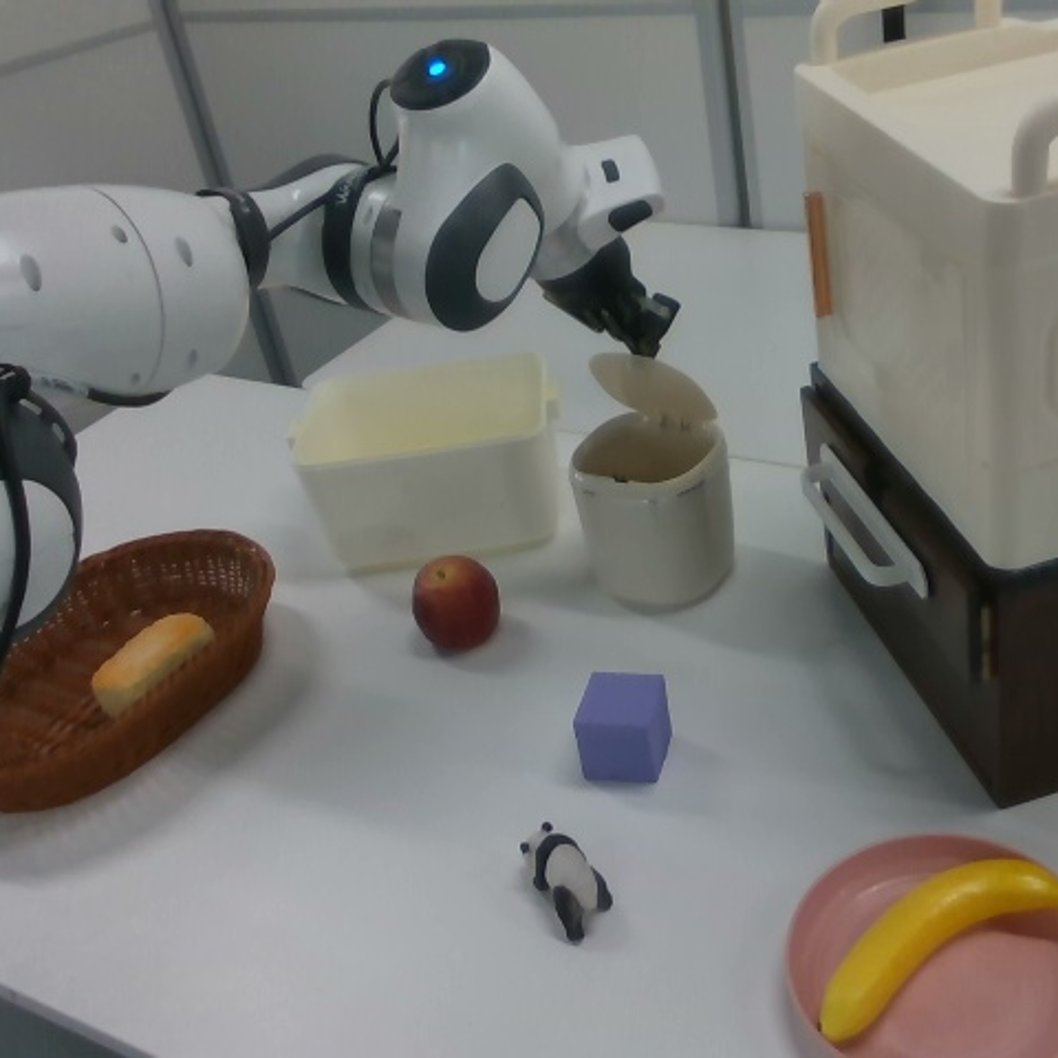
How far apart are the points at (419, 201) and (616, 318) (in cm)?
25.1
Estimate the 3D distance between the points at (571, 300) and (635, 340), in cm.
10.0
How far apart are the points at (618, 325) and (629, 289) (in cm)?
4.8
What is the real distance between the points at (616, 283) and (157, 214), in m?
0.414
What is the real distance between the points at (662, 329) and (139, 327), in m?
0.478
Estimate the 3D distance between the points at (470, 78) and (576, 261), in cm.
17.0
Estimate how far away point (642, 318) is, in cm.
111.3
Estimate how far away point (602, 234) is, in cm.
96.9
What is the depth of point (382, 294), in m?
0.878
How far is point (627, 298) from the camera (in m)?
1.043
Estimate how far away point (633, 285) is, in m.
1.043
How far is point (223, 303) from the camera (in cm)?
69.1
